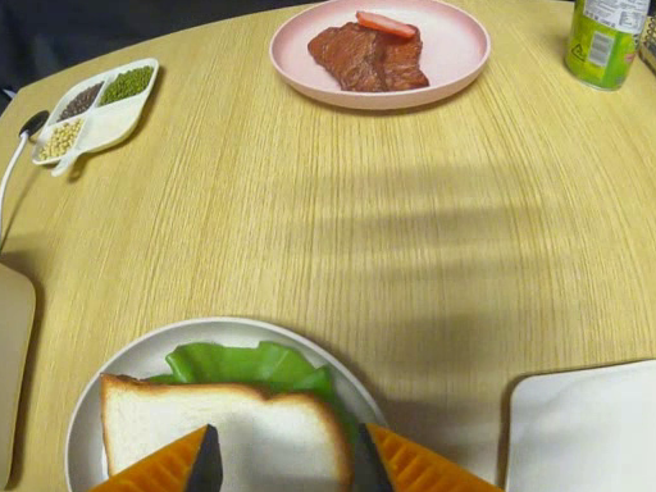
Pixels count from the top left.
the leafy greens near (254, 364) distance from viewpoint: 222 mm
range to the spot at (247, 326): 231 mm
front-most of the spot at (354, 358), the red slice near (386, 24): The spot at (354, 358)
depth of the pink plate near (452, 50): 369 mm
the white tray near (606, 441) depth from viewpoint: 179 mm
